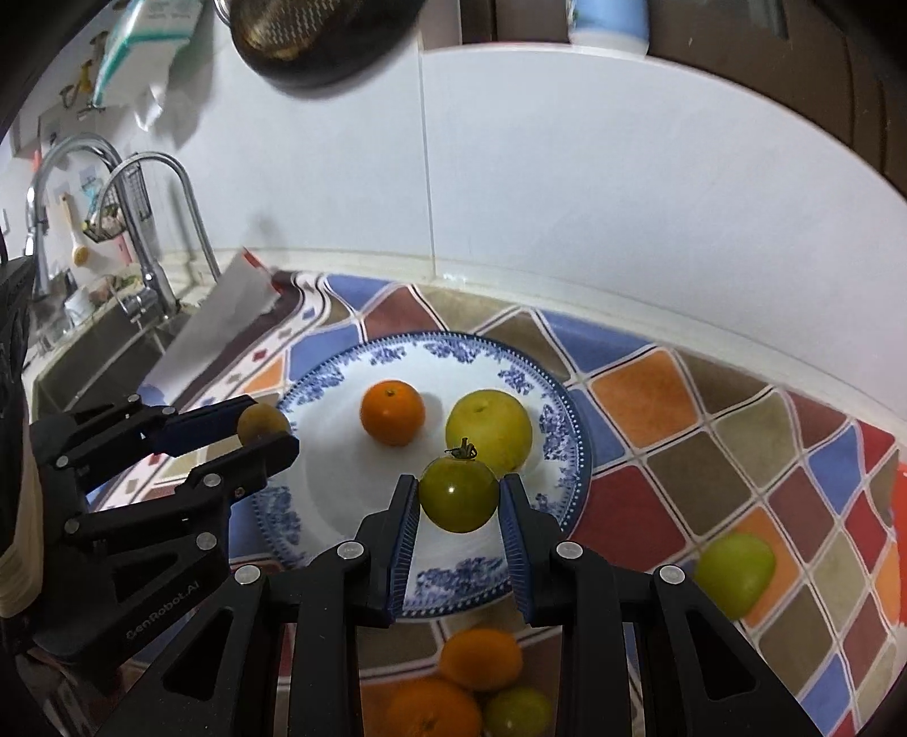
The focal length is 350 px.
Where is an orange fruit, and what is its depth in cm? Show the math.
Pixel: (391, 413)
Edge pixels: (365, 393), (418, 430)
Size in pixels = sqrt((418 - 365)**2 + (430 - 393)**2) = 65 px
True size ~ 4.0 cm
Distance from the camera = focal length * true size / size in pixels = 350 * 4.0 / 65 = 21.5 cm
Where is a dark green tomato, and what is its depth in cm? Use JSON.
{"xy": [458, 490], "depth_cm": 10.9}
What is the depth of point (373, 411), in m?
0.209
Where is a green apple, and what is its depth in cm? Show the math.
Pixel: (492, 418)
Edge pixels: (454, 405), (529, 451)
Size in pixels = sqrt((529 - 454)**2 + (451 - 405)**2) = 88 px
True size ~ 4.8 cm
Distance from the camera = focal length * true size / size in pixels = 350 * 4.8 / 88 = 19.1 cm
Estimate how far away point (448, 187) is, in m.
0.242
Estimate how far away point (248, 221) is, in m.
0.352
